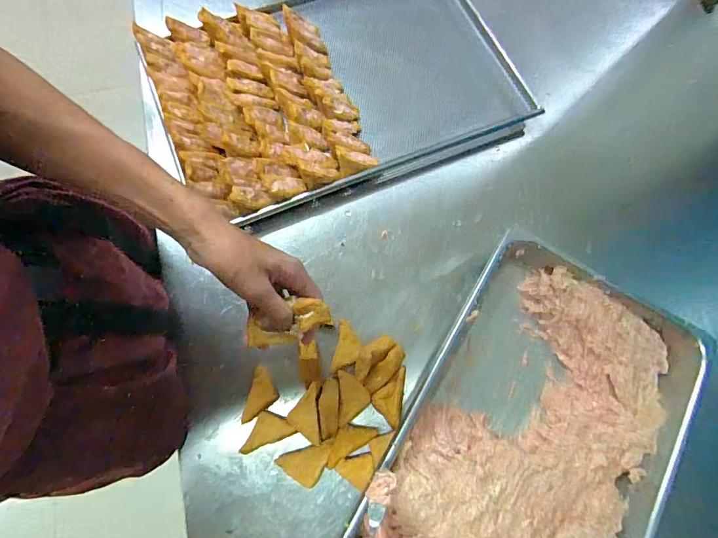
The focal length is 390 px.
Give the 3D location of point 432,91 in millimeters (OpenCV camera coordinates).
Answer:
(163, -396, 879)

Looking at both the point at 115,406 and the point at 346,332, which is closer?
the point at 115,406

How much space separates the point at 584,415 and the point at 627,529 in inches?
5.49

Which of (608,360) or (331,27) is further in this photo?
(331,27)

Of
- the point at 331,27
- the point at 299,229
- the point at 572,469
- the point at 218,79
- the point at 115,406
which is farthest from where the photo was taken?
the point at 331,27

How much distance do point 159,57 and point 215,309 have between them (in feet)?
1.52

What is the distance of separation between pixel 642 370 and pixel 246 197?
2.095ft

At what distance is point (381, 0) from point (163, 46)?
432 mm

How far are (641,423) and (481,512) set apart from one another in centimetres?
26.7

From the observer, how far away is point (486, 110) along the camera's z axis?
854 mm

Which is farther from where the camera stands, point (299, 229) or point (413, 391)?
point (299, 229)

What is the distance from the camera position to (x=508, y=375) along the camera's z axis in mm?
589

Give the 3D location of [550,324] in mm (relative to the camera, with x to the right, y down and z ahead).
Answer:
(288, 83, 591)

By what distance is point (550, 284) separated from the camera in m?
0.57

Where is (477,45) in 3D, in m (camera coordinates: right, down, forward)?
(0.239, -0.452, 0.794)

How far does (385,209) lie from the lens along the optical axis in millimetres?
670

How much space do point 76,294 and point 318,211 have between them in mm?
363

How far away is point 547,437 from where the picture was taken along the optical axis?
541mm

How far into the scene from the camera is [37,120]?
0.32 meters

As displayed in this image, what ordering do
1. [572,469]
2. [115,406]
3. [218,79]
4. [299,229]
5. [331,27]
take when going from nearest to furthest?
[115,406] < [572,469] < [299,229] < [218,79] < [331,27]

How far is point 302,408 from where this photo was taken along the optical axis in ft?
1.76

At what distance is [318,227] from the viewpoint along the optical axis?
2.119 feet

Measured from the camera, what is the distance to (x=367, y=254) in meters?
0.65
